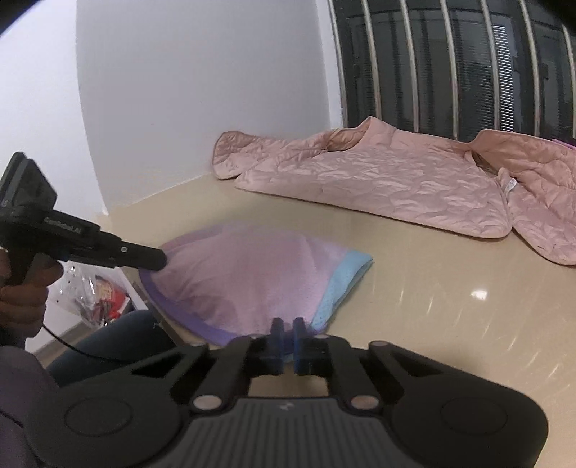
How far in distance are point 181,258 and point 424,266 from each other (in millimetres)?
221

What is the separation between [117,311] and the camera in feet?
3.49

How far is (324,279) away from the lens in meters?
0.19

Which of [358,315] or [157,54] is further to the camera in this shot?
[157,54]

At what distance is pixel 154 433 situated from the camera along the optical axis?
4.0 centimetres

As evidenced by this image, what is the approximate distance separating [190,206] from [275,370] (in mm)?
427

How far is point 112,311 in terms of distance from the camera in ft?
3.44

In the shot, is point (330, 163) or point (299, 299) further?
point (330, 163)

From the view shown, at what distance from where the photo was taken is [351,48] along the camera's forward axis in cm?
74.1

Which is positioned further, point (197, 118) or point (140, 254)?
point (197, 118)

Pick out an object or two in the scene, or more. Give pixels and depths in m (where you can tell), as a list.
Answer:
- table (432, 306): 0.185 m
- lilac garment (244, 273)

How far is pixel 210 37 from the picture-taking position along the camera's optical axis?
52.6 centimetres

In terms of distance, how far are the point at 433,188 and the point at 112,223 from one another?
2.023 ft

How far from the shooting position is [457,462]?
0.03m

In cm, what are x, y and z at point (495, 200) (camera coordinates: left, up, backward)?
(-33.1, 9.8, -32.2)

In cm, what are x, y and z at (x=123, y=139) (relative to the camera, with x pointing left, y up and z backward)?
(38.5, 28.8, -49.8)

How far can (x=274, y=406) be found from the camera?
0.05 meters

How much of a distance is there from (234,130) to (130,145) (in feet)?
1.00
